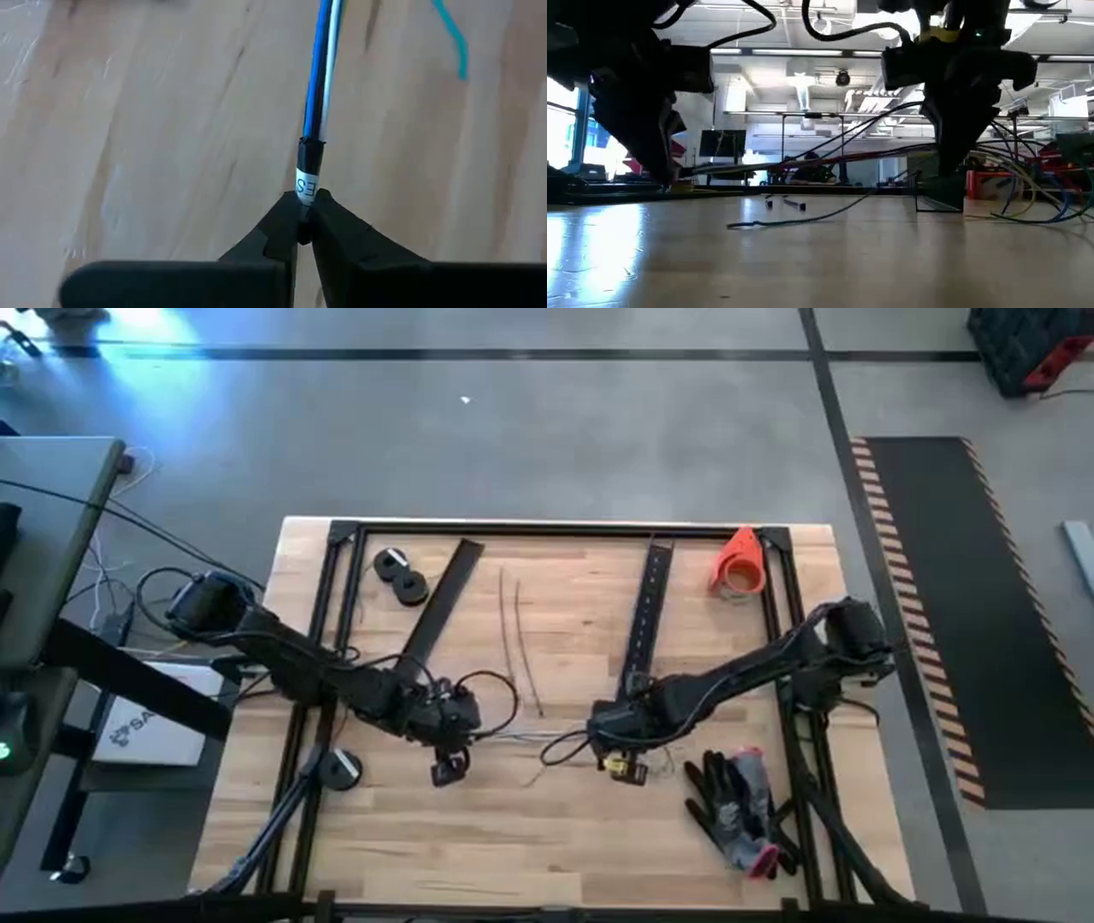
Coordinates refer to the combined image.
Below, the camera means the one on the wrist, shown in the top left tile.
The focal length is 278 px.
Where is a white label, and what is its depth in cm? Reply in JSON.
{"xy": [307, 178], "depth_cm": 9.6}
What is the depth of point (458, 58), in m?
0.15
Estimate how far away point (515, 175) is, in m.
0.15
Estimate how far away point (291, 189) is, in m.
0.14
